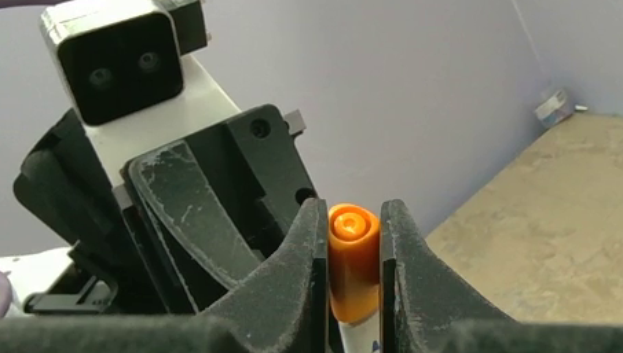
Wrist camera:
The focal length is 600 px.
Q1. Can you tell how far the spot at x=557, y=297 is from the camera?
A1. 0.618 m from the camera.

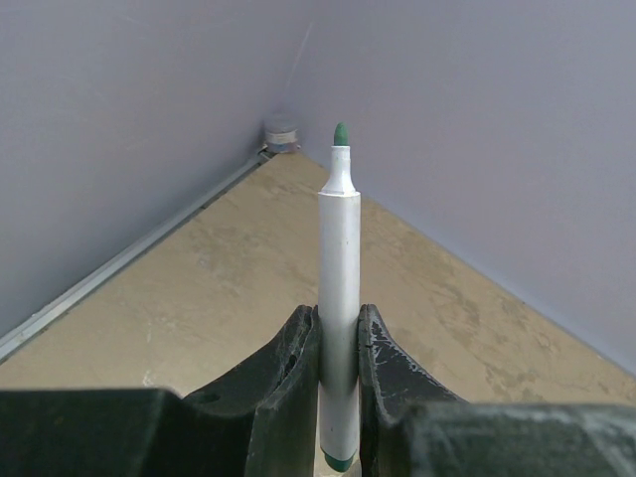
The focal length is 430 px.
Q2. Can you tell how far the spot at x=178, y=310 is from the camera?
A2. 0.513 m from the camera.

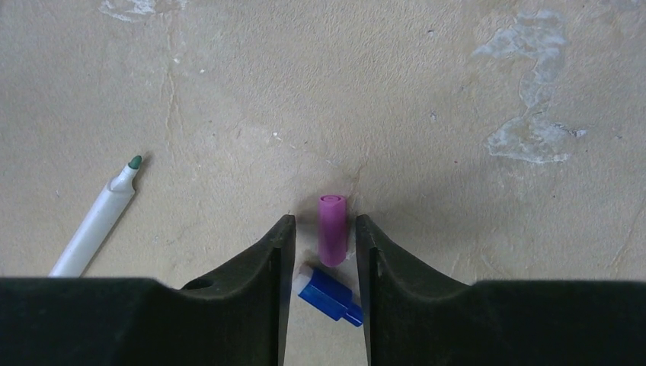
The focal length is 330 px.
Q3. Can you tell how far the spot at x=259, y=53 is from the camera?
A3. 0.135 m from the camera.

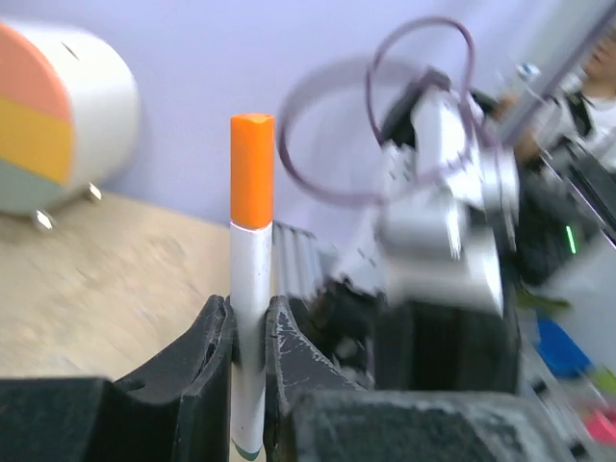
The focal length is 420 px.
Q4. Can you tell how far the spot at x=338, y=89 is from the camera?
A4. 0.695 m from the camera.

